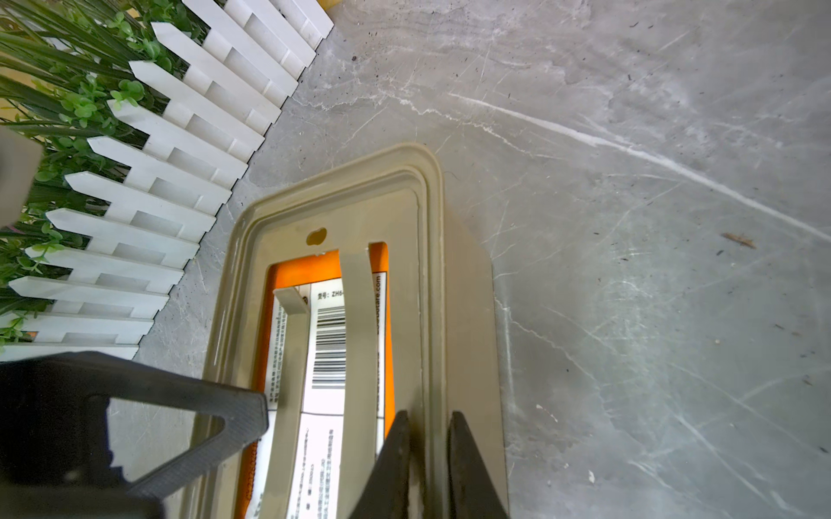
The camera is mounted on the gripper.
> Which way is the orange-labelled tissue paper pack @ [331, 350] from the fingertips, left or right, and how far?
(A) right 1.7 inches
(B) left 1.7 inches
(B) left 1.7 inches
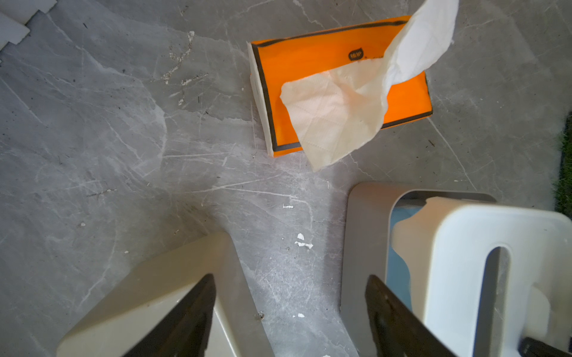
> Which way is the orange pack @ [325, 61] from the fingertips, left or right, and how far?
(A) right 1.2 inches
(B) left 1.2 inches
(A) right 1.2 inches
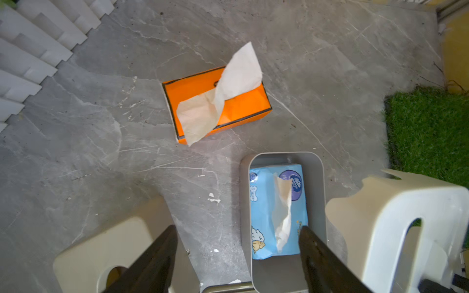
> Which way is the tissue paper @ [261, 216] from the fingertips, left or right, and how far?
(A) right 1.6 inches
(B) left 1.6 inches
(A) right 1.6 inches
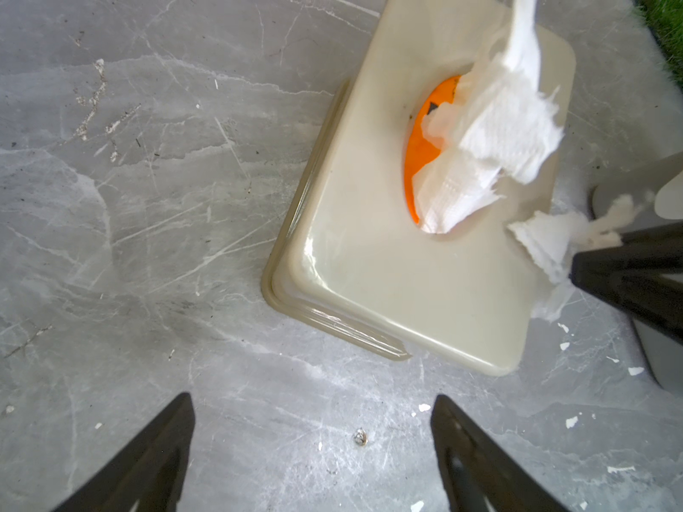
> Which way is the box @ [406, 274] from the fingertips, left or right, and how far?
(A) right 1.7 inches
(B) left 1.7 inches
(A) right 1.7 inches
